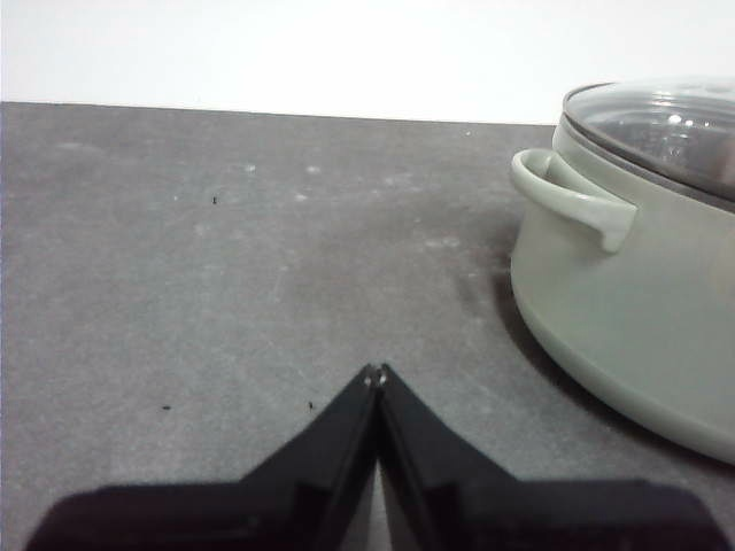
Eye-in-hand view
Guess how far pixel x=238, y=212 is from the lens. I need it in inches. 17.7
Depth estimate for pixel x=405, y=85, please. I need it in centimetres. 70.9
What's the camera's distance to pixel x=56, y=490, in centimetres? 22.3
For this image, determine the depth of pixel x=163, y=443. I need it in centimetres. 24.8
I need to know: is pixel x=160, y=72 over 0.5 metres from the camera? yes
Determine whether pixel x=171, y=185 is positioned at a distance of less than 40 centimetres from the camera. no
